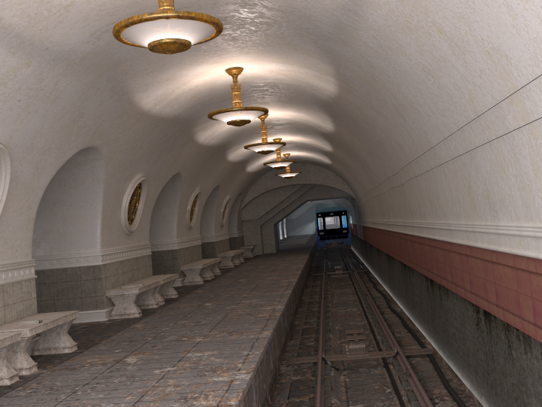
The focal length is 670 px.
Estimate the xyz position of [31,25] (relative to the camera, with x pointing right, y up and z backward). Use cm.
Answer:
(-236, 176, -651)

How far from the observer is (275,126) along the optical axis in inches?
706

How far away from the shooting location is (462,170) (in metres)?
7.23

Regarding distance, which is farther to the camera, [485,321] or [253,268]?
[253,268]

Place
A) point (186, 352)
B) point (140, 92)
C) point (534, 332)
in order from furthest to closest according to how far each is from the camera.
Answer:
point (140, 92) → point (186, 352) → point (534, 332)

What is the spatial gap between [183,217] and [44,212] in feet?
22.5

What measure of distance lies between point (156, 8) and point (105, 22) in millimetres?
598

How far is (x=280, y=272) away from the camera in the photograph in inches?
756

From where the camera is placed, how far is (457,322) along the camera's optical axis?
949 centimetres

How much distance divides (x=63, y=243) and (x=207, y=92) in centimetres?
372

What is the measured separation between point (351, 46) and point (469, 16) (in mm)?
3321

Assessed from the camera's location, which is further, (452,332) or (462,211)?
(452,332)

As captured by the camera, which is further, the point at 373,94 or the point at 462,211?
the point at 373,94

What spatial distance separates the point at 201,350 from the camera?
26.1ft

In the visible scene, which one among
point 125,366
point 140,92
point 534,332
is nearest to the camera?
point 534,332

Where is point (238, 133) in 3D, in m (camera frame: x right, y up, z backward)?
(-0.86, 1.85, -17.59)

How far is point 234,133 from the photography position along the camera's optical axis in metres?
17.3

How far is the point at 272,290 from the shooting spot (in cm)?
1426

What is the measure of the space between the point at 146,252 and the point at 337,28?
335 inches

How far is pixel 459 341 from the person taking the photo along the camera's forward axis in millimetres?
9464

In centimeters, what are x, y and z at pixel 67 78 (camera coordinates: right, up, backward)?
(-247, 152, -803)

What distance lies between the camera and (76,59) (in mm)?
7791

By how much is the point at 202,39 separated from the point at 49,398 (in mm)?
3613
